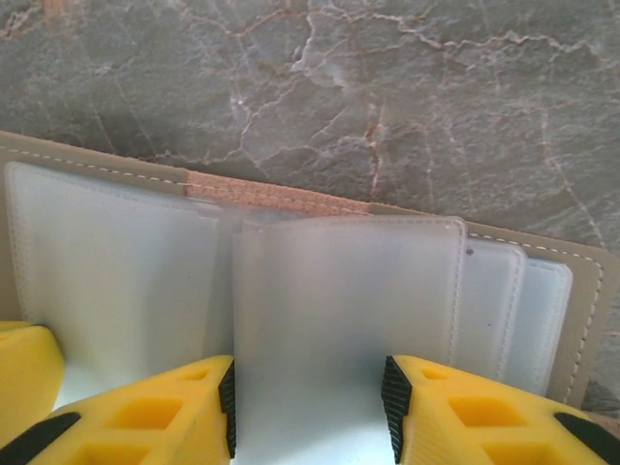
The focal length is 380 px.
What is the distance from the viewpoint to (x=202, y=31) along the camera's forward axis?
0.091 m

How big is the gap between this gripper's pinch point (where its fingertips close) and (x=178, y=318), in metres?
0.037

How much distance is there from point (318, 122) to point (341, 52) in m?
0.017

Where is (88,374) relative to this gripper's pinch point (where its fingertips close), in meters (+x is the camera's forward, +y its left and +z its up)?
(0.008, 0.061, -0.004)

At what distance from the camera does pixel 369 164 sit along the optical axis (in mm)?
91

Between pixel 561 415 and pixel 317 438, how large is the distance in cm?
5.3

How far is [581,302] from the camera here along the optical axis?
0.090m

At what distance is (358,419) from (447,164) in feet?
0.215

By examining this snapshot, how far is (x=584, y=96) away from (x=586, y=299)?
47 millimetres

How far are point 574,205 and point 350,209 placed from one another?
0.052 meters

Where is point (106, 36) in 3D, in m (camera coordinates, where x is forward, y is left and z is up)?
(0.094, 0.052, 0.048)

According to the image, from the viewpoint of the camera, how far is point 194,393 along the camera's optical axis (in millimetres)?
70

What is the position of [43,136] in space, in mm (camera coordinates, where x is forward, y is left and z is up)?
(100, 72, 25)

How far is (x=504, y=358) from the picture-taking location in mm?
91

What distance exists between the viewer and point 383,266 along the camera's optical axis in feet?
0.285

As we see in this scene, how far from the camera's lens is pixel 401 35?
0.282 feet

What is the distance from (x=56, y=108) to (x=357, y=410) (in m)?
0.109

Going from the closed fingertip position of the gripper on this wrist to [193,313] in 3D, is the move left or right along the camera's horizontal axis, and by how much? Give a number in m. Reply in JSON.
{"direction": "left", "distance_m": 0.030}

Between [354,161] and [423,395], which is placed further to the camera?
[354,161]

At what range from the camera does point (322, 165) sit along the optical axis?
9.2 cm

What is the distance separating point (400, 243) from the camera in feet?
0.283

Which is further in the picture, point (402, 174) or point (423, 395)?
point (402, 174)

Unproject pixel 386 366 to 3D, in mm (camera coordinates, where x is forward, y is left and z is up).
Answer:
(92, -18, -34)
